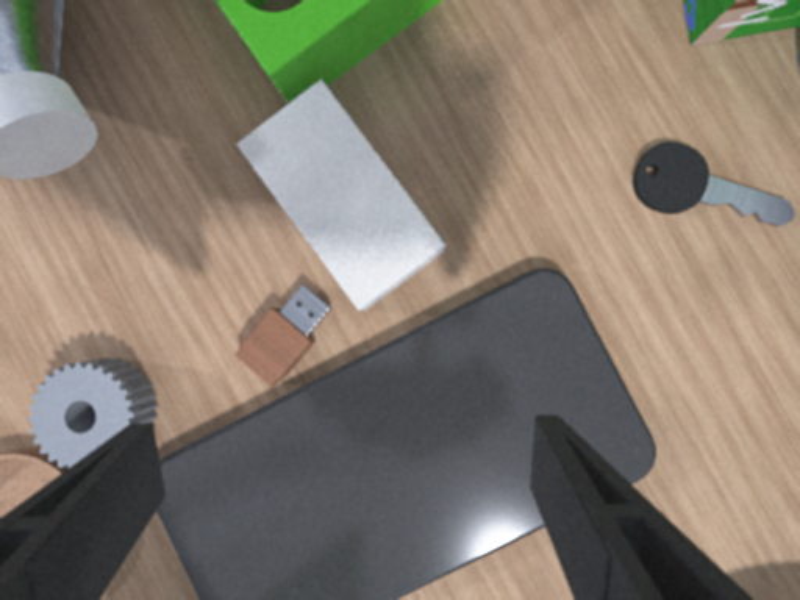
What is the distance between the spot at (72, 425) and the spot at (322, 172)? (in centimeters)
approximately 11 cm
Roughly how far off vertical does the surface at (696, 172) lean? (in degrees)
approximately 90°
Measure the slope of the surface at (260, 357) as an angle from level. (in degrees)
approximately 3°
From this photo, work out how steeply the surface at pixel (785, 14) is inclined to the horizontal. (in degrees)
approximately 90°
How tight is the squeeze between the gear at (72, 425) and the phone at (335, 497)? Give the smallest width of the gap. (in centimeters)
approximately 1 cm
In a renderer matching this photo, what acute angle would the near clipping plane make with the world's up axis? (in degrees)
approximately 87°
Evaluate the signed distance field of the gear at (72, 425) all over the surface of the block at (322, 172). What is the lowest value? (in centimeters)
approximately 7 cm
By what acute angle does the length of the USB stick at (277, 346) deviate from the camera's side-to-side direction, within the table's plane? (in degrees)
approximately 50°
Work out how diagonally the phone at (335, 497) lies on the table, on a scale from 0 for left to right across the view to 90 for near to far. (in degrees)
approximately 27°
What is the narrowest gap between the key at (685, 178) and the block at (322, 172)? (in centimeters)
approximately 7 cm
